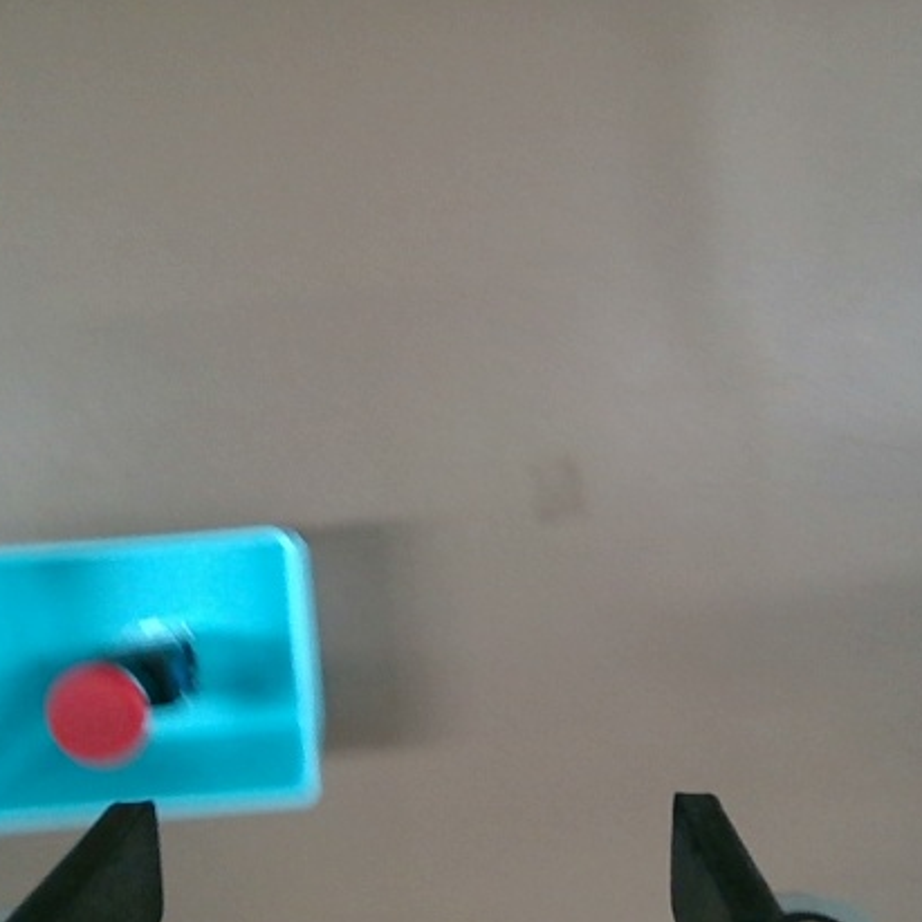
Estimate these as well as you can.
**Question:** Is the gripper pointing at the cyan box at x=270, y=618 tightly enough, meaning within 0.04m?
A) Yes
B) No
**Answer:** B) No

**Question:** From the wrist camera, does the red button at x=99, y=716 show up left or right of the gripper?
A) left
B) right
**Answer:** A) left

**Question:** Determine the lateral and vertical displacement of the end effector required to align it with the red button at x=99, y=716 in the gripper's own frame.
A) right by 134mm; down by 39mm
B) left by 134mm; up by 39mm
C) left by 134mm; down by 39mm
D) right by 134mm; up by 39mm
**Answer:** C) left by 134mm; down by 39mm

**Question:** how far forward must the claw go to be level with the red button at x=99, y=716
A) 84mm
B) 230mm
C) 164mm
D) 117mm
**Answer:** C) 164mm

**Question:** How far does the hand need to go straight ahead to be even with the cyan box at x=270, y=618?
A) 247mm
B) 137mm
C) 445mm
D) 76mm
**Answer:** A) 247mm

